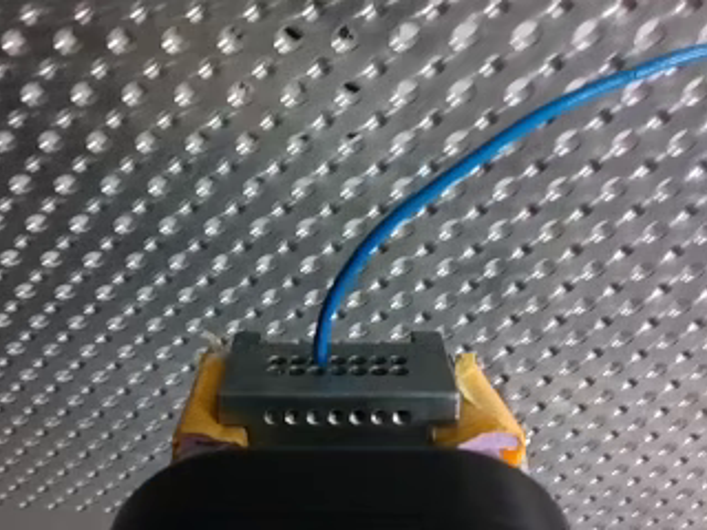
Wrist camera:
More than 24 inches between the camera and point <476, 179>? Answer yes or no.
no

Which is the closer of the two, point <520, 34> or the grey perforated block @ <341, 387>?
I'd say the grey perforated block @ <341, 387>.

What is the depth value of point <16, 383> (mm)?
Maybe 361 millimetres.

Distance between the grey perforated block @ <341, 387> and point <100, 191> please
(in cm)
Best guess: 20.3 centimetres.

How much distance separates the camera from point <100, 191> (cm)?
Its depth is about 27.7 centimetres.

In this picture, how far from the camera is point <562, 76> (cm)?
23.6 centimetres or so.

